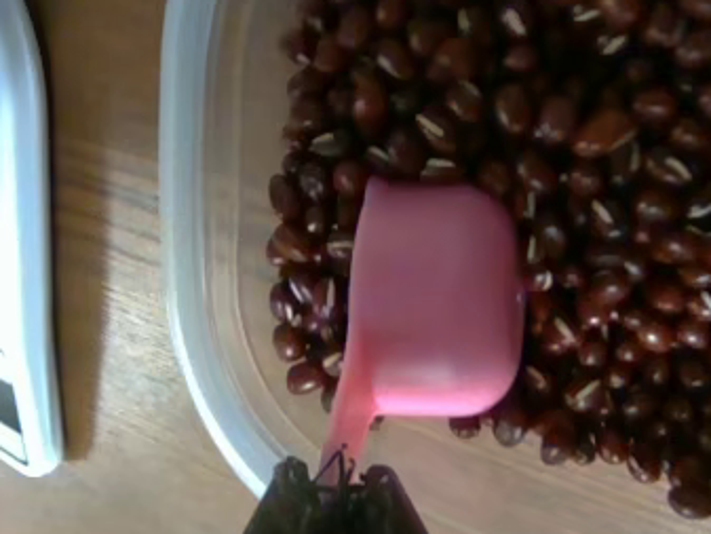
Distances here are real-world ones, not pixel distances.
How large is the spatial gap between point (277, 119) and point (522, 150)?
0.042 meters

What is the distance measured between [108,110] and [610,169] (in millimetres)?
179

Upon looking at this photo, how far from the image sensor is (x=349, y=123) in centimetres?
11.4

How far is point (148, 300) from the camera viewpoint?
0.238m

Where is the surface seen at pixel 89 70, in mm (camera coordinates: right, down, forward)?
(-90, -67, 229)

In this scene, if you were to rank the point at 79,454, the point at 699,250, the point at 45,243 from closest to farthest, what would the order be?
the point at 699,250, the point at 45,243, the point at 79,454

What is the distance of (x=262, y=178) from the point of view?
0.120 metres

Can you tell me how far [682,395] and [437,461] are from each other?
8.8cm

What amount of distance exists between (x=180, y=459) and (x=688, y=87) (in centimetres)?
21.0

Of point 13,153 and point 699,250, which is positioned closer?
point 699,250

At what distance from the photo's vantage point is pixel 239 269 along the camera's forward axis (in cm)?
12.2

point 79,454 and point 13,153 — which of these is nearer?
point 13,153

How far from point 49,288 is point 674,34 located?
0.752 ft

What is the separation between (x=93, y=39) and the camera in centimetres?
22.5

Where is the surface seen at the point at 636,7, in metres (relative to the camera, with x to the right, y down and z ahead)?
(0.040, -0.037, 0.096)

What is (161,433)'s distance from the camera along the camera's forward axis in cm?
25.1

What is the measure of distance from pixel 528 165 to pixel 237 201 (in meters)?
0.049

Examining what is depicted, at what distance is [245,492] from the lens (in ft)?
0.767

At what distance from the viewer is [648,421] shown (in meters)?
0.114

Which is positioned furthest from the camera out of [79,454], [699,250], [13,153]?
[79,454]

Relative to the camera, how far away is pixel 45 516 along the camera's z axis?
12.14 inches

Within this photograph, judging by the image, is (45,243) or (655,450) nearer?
(655,450)

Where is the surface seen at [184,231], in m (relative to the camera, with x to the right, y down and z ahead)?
(-0.029, -0.006, 0.117)
